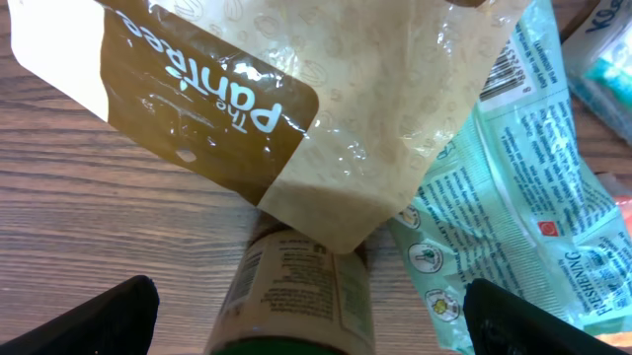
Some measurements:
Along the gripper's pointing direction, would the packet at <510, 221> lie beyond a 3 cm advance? no
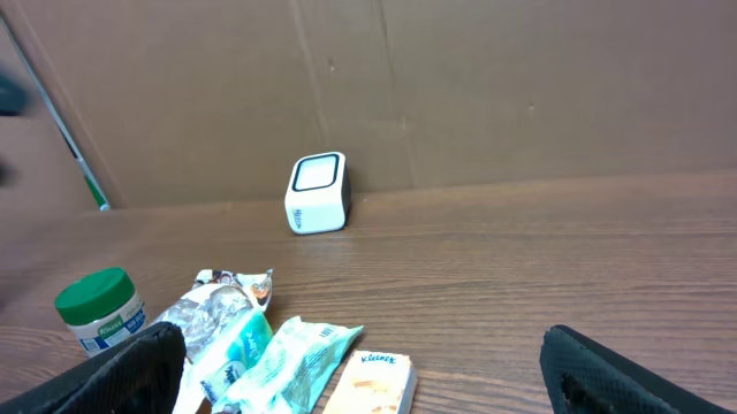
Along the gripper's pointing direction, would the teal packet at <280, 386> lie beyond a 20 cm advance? no
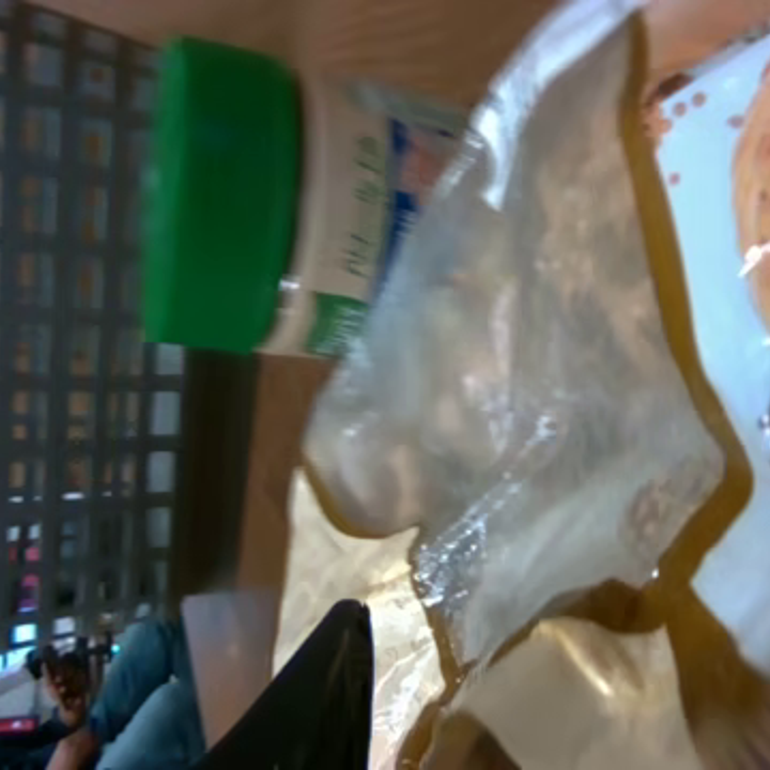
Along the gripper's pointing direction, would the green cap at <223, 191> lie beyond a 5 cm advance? yes
